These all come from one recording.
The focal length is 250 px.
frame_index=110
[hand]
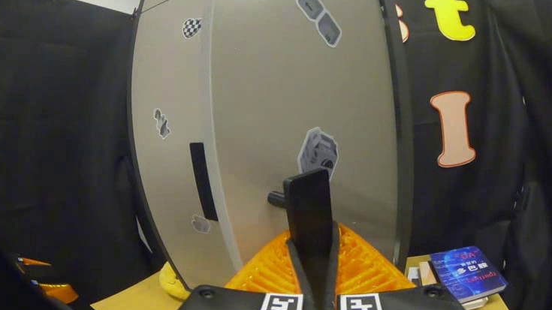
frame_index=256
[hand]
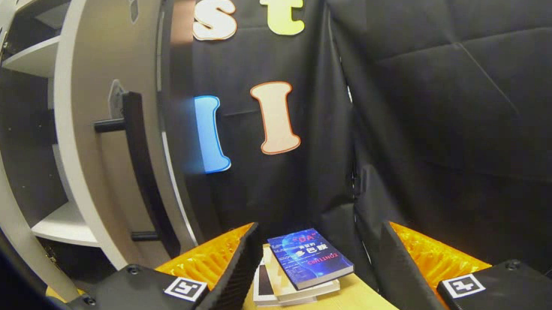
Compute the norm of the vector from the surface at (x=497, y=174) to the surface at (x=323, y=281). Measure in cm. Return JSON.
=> {"value_cm": 54.8}
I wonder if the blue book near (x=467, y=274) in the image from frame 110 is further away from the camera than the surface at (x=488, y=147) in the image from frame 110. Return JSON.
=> {"value": false}
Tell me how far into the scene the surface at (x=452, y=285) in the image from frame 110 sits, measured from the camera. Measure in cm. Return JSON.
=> {"value_cm": 43.3}
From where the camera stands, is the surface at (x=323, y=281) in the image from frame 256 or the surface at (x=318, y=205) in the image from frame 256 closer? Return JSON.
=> {"value": "surface at (x=323, y=281) in the image from frame 256"}
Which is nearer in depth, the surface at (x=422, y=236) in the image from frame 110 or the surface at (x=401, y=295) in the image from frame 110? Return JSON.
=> {"value": "surface at (x=401, y=295) in the image from frame 110"}
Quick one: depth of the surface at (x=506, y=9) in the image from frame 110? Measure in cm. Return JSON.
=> {"value_cm": 42.0}
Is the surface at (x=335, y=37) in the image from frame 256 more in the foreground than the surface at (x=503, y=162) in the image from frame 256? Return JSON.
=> {"value": false}
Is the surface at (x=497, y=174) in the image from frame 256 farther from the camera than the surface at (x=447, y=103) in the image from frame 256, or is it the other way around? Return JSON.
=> {"value": "surface at (x=447, y=103) in the image from frame 256"}
